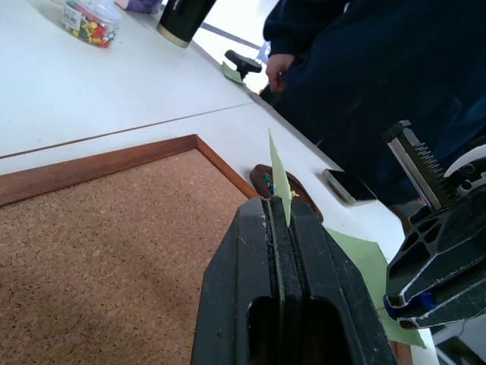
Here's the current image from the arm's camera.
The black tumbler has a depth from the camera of 54.5 cm.
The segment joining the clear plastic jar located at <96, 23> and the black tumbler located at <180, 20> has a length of 24.0 cm.
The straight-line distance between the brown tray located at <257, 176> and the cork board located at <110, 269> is 22.2 cm.
